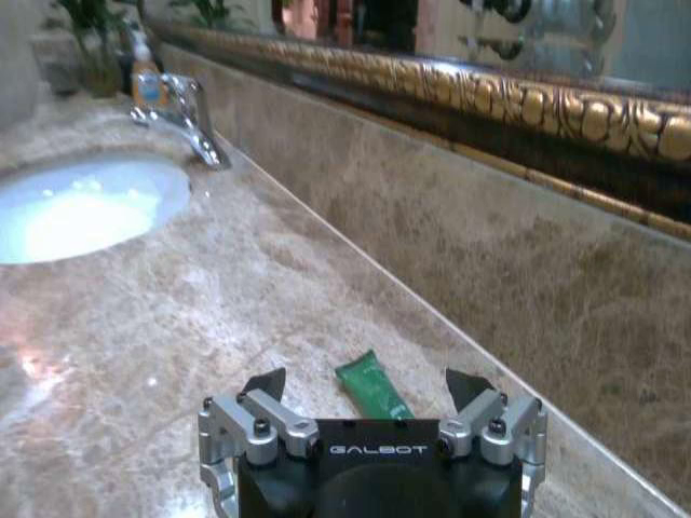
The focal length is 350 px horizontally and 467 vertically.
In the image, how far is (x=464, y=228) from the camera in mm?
311

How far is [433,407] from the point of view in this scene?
0.895 feet

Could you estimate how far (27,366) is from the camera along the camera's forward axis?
304mm

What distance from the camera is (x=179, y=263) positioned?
43.1 centimetres

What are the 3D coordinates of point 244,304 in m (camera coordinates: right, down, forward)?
(-0.108, 0.029, 0.372)

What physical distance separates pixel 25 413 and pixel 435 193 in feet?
1.194

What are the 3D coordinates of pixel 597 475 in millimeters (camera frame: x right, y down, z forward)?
(166, 103, 229)

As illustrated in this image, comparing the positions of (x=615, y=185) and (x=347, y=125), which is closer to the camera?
(x=615, y=185)

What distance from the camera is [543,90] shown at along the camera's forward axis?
23.1 centimetres

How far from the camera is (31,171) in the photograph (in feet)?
2.259

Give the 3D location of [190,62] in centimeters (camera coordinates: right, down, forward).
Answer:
(-43.0, -42.7, 96.6)

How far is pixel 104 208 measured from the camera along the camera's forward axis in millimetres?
633

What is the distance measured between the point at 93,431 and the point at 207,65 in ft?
2.537

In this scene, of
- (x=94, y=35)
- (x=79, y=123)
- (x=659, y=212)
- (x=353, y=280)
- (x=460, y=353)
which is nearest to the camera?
(x=659, y=212)

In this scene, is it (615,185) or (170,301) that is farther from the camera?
(170,301)

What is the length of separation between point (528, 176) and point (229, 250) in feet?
1.149

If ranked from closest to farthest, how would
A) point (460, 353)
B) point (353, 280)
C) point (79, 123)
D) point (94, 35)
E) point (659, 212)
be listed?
1. point (659, 212)
2. point (460, 353)
3. point (353, 280)
4. point (79, 123)
5. point (94, 35)

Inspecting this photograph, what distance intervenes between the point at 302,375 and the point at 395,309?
11.5cm

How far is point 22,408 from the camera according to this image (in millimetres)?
273

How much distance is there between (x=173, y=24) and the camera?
106.6 cm

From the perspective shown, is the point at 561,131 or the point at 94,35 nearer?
the point at 561,131

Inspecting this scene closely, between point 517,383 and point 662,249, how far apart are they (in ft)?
0.407

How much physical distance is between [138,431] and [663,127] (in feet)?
1.185
